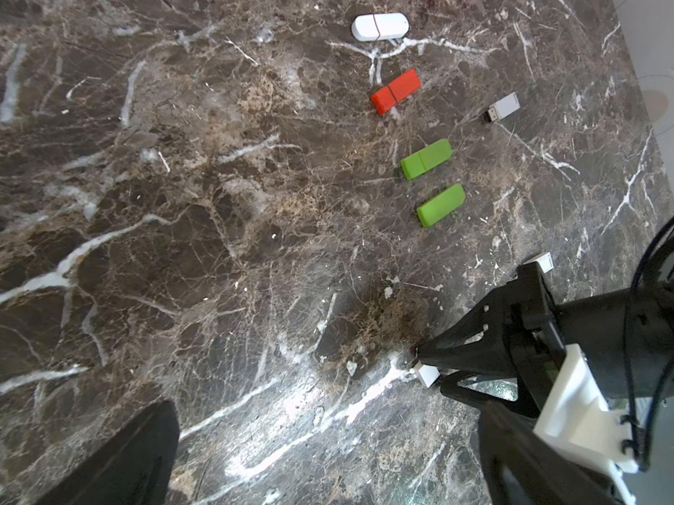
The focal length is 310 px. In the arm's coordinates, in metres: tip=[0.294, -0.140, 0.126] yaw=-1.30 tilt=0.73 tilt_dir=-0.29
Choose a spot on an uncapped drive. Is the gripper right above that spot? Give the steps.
Uncapped drive: at (502, 107)
Spot straight below the gripper: (248, 351)
Error right in the picture ≈ 0.263 m
Error up in the picture ≈ 0.216 m
Picture right, in the arm's axes = (cos(yaw), sin(yaw)) = (cos(-1.30), sin(-1.30)) = (0.267, -0.964)
Picture up, in the arm's axes = (-sin(yaw), cos(yaw)) = (0.964, 0.267)
Move = error right · picture right + error up · picture up = 0.263 · (0.267, -0.964) + 0.216 · (0.964, 0.267) = (0.278, -0.196) m
New position = tip + move = (0.294, -0.140) + (0.278, -0.196) = (0.572, -0.336) m
Distance to move = √(0.278² + (-0.196)²) = 0.340 m
Lined up (within 0.02 m)? 0.340 ≥ 0.02, so no
